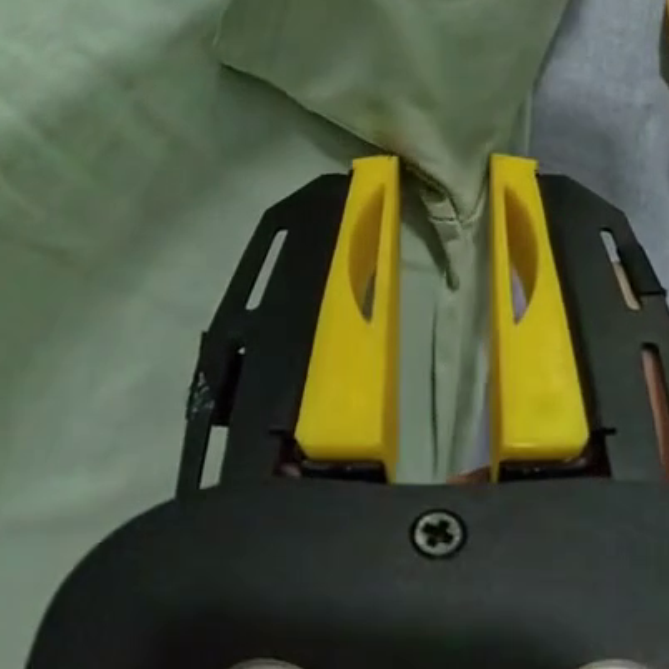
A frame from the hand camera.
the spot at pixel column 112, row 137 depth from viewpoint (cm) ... 20.7
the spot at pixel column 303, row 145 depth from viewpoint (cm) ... 21.0
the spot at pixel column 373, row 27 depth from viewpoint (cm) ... 19.1
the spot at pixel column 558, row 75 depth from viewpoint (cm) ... 21.3
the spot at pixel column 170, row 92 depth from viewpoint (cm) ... 20.7
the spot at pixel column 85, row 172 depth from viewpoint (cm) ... 20.8
